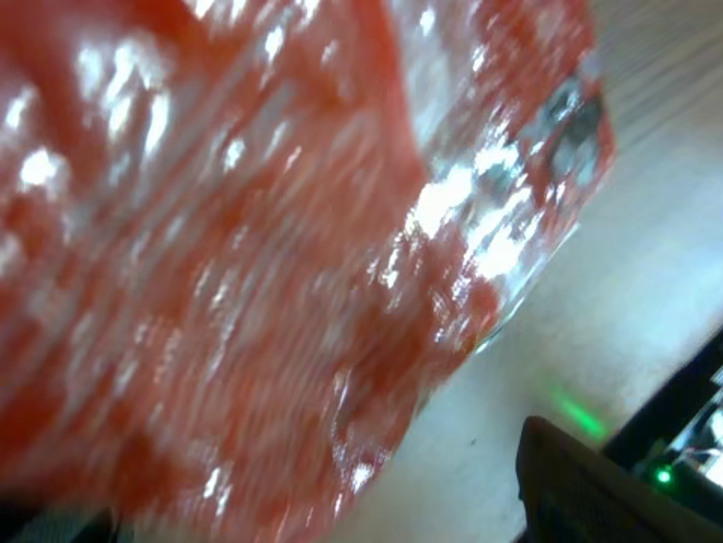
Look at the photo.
what's the forward distance to the red bag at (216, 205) from the fingertips along the gripper's axis
Roughly is fine.
=> about 0.01 meters
what's the in-plane offset to the red bag from the tool tip's line
Roughly is fine.
=> left 0.02 meters, then up 0.05 meters
